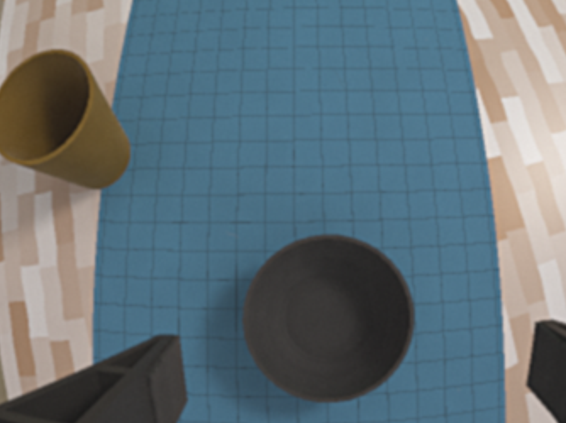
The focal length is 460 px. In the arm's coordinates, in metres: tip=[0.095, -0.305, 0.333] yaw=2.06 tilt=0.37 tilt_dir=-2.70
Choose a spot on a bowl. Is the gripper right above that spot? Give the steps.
Bowl: pixel (327, 318)
Going straight down, the gripper lands at: (323, 328)
Gap right in the picture ≈ 0.003 m
Gap up in the picture ≈ 0.008 m
Picture right, in the arm's axes = (cos(yaw), sin(yaw)) = (cos(2.06), sin(2.06)) = (-0.470, 0.883)
Picture up, in the arm's axes = (-sin(yaw), cos(yaw)) = (-0.883, -0.470)
Move = gap right · picture right + gap up · picture up = 0.003 · (-0.470, 0.883) + 0.008 · (-0.883, -0.470) = (-0.008, -0.001) m
Goal = tip + move = (0.095, -0.305) + (-0.008, -0.001) = (0.087, -0.306) m
Distance to move = √((-0.008)² + (-0.001)²) = 0.008 m
Lined up (within 0.02 m)? 0.008 < 0.02, so yes
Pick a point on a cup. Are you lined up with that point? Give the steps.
Cup: pixel (53, 115)
Going straight down, the gripper lands at: (323, 328)
Gap right in the picture ≈ -0.211 m
Gap up in the picture ≈ 0.154 m
Picture right, in the arm's axes = (cos(yaw), sin(yaw)) = (cos(2.06), sin(2.06)) = (-0.470, 0.883)
Picture up, in the arm's axes = (-sin(yaw), cos(yaw)) = (-0.883, -0.470)
Move = gap right · picture right + gap up · picture up = -0.211 · (-0.470, 0.883) + 0.154 · (-0.883, -0.470) = (-0.037, -0.259) m
Goal = tip + move = (0.095, -0.305) + (-0.037, -0.259) = (0.058, -0.564) m
Distance to move = √((-0.037)² + (-0.259)²) = 0.262 m
Lined up (within 0.02 m)? 0.262 ≥ 0.02, so no
